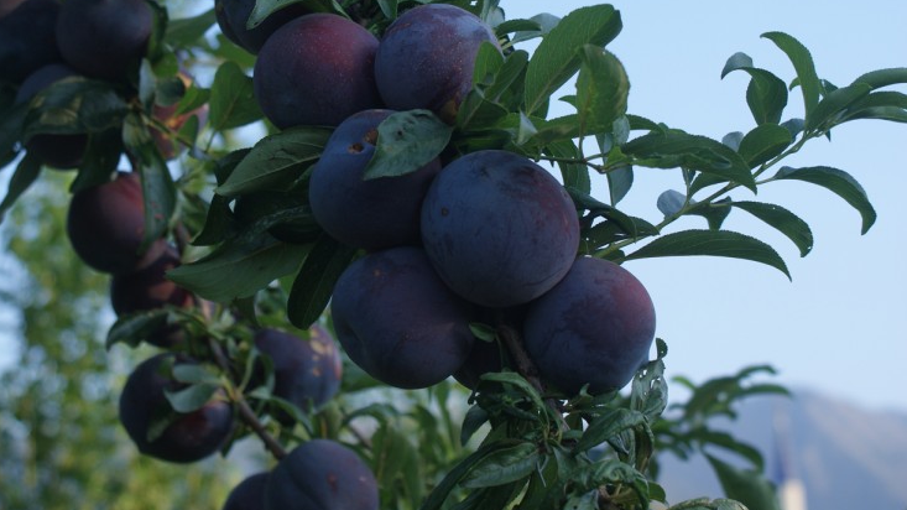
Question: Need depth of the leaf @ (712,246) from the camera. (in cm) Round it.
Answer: about 56 centimetres

